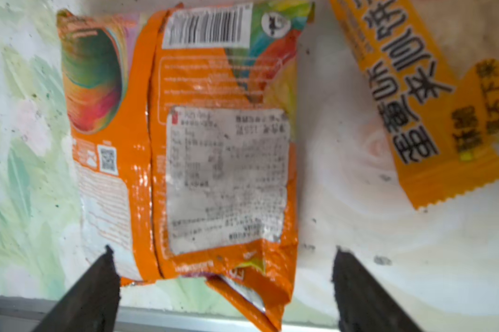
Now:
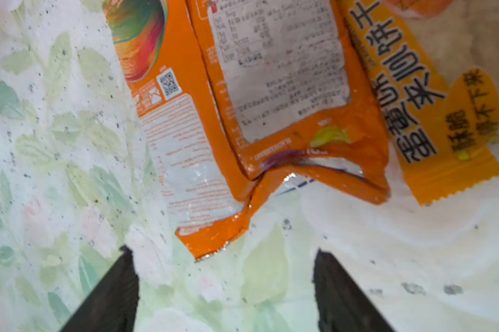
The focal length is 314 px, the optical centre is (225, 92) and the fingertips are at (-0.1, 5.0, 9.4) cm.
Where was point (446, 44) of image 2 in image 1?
[457, 29]
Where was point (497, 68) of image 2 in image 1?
out of view
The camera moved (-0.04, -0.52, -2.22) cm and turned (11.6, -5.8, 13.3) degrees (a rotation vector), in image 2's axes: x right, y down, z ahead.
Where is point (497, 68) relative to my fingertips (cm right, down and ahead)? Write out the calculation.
In image 1: out of view, so can't triangulate
Depth: about 10.8 cm
Right of the camera = (x - centre x) * depth / focal length = (497 - 225) * 10.8 / 314 = 9.4 cm
Down from the camera = (y - centre y) * depth / focal length = (68 - 92) * 10.8 / 314 = -0.8 cm
From the fingertips = (right, down, depth) - fingertips = (9.4, -0.8, 10.8) - (-0.1, 5.0, 9.4) = (9.5, -5.8, 1.4) cm
If I closed now, would that point be between the fingertips? no
